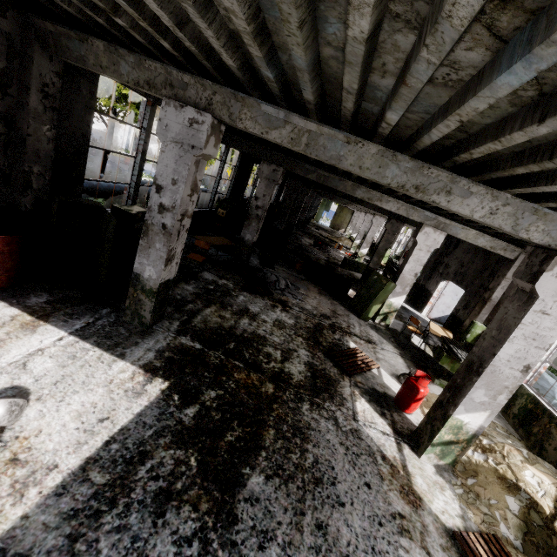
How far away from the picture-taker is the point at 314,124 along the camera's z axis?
3.86 meters

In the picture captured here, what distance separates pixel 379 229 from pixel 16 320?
37707mm

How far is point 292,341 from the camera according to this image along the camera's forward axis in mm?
7020

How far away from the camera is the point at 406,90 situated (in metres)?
2.41

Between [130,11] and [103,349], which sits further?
[103,349]

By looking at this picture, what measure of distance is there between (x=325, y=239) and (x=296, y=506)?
26.6 meters

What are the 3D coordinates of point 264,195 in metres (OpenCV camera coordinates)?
(-0.53, -3.04, 10.20)

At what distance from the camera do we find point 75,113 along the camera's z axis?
5711 millimetres

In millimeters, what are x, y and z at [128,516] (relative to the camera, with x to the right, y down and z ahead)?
(-1465, 2322, 2717)

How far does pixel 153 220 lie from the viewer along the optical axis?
4.74 meters

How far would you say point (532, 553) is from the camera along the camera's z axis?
397cm

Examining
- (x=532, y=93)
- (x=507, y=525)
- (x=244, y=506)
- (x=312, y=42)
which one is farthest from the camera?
(x=507, y=525)

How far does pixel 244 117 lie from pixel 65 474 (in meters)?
4.87

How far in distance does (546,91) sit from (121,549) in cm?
506

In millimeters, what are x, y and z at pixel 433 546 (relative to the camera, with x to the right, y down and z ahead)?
(1983, 3427, 3555)

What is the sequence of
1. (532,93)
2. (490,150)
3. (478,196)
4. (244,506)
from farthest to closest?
1. (478,196)
2. (244,506)
3. (490,150)
4. (532,93)

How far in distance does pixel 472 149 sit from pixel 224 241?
26.9ft

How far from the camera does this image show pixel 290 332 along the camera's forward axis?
743 centimetres

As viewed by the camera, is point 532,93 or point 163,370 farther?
point 163,370

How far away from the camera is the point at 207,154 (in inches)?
177

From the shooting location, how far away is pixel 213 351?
5.52 meters

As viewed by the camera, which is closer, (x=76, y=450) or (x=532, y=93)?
(x=532, y=93)

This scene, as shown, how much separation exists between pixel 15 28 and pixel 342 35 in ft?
17.6
